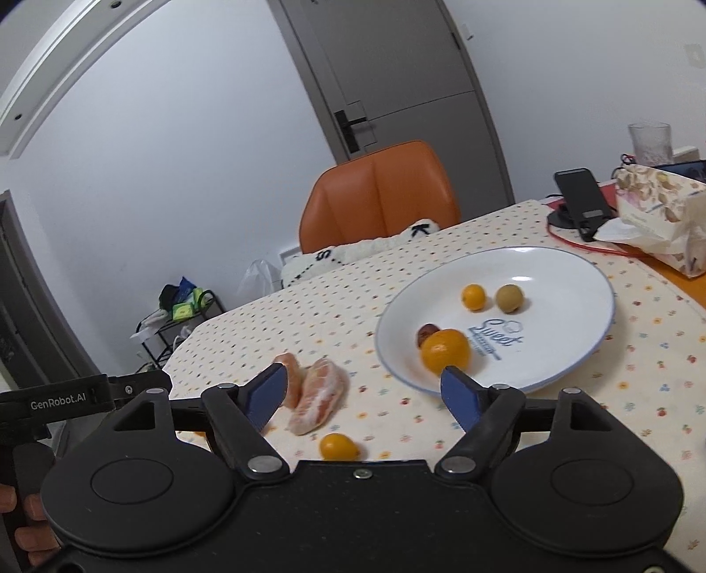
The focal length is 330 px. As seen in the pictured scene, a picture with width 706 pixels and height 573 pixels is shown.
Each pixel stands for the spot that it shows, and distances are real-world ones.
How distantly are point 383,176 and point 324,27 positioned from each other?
46.99 inches

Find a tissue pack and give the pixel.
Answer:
(658, 212)

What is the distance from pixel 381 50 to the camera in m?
1.380

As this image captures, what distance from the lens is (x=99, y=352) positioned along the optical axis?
7.023ft

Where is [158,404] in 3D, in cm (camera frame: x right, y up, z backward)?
(-5.5, -3.0, -7.2)

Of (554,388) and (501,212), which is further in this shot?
(501,212)

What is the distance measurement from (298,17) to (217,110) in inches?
26.79

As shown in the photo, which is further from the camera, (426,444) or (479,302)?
(479,302)

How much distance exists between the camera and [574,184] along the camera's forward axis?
1.217 feet

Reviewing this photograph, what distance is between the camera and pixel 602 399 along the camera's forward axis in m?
0.171

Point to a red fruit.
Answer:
(427, 332)

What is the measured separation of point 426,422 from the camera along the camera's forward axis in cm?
22.7

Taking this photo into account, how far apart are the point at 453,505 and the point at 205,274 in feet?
6.874

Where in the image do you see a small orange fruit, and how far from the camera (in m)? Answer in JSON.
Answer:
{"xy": [473, 295], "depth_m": 0.302}

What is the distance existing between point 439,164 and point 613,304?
2.014 ft

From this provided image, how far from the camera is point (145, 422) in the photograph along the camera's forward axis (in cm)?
7.0

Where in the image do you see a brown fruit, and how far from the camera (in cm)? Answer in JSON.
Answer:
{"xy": [510, 298], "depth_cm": 28.1}

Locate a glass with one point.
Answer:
(649, 139)

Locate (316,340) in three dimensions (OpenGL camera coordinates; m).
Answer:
(-0.057, -0.060, -0.395)

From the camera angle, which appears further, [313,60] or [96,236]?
[96,236]

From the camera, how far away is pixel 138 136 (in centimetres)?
149.7

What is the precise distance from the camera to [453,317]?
317 mm

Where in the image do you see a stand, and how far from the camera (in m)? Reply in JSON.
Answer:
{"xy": [583, 201], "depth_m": 0.359}
